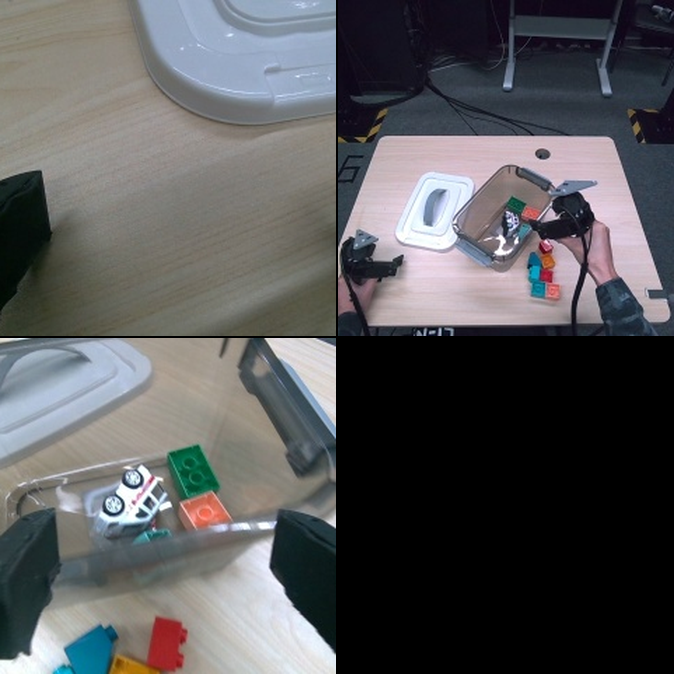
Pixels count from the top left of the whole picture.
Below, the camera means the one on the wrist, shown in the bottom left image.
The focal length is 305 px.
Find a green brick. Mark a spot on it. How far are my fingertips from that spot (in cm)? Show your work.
Where the fingertips would meet: pixel (161, 523), depth ≈ 11.2 cm
Green brick: pixel (194, 470), depth ≈ 27.5 cm
Ahead = object depth - fingertip depth = 27.5 - 11.2 = 16.3 cm
Right of the fingertips ≈ 4.2 cm
Down from the fingertips ≈ -3.8 cm
Total distance = sqrt(ahead^2 + right^2 + down^2) = sqrt(16.3^2 + 4.2^2 + (-3.8)^2) = 17.3 cm
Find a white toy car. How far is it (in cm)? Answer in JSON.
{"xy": [130, 504], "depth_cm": 23.8}
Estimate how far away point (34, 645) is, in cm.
23.0
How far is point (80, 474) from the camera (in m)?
0.303
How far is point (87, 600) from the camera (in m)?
0.241
